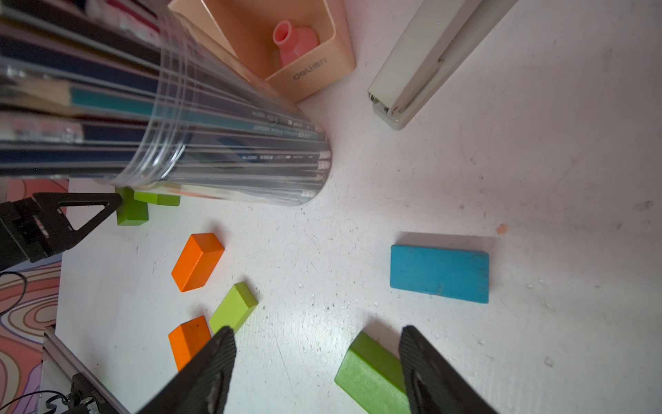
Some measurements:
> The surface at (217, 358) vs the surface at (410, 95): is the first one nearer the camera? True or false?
True
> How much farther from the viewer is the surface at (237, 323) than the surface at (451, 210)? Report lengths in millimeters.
76
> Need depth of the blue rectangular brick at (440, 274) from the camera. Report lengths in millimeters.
159
